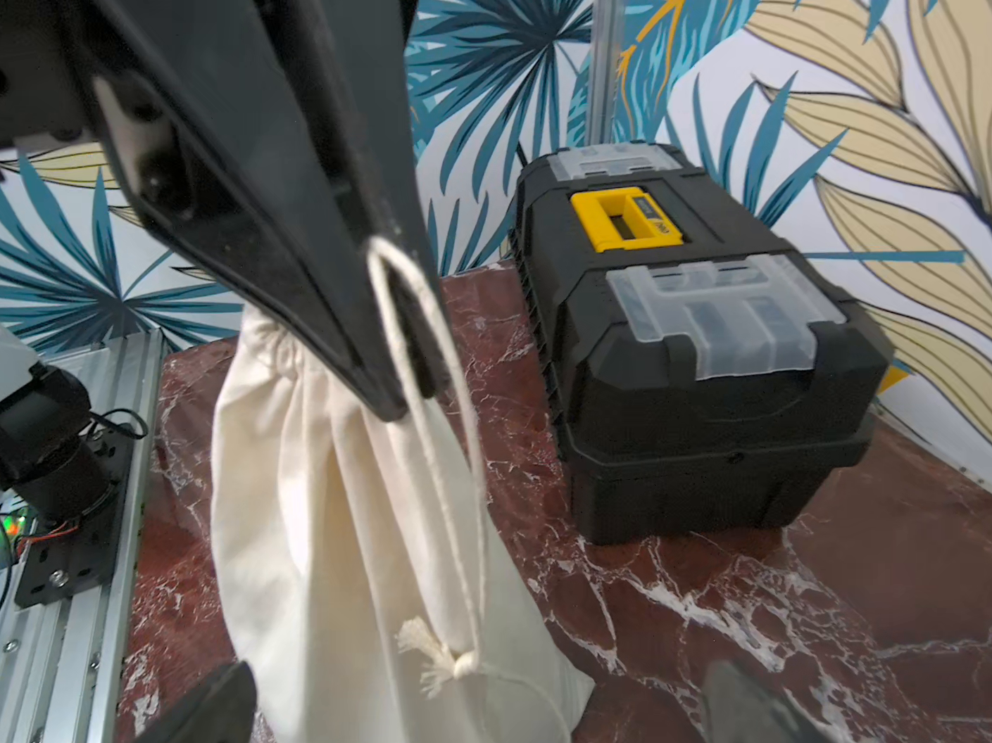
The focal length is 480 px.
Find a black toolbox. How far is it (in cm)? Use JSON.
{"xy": [714, 362], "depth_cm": 28.4}
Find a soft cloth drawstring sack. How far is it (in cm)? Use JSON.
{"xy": [391, 737], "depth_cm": 17.4}
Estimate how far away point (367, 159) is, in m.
0.082
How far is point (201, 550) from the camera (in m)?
0.428
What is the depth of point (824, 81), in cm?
47.1
